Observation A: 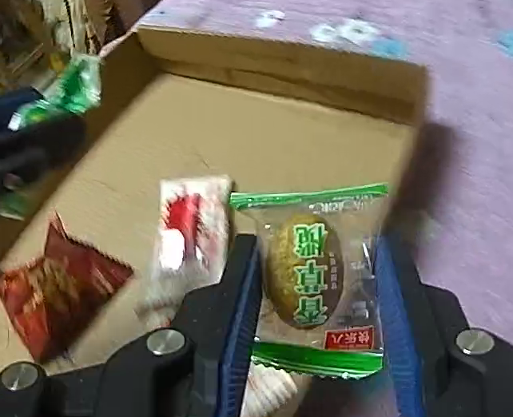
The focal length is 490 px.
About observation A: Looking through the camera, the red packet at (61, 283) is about 217 millimeters away.
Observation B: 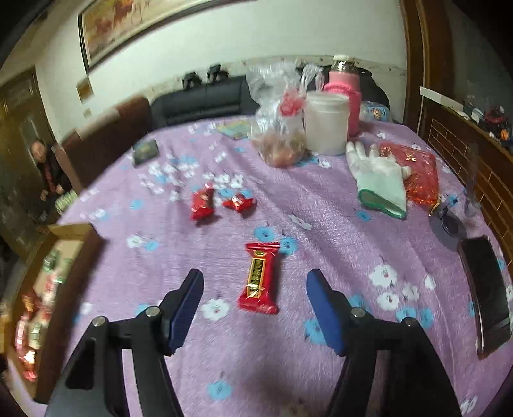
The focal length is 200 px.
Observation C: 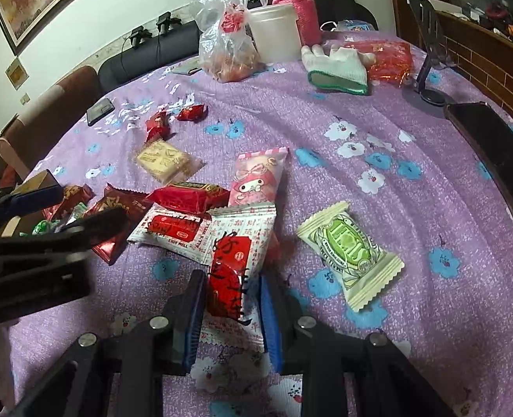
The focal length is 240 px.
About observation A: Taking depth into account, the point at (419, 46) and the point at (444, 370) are 254 millimeters apart.
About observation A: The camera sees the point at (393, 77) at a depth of 230 millimeters.
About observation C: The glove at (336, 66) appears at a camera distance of 248 millimeters.
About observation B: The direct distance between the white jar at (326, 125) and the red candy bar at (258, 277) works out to 259 millimeters.
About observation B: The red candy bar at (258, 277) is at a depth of 167 millimeters.
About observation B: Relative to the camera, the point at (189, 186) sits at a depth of 304 millimeters.
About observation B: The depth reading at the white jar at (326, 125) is 278 millimeters.
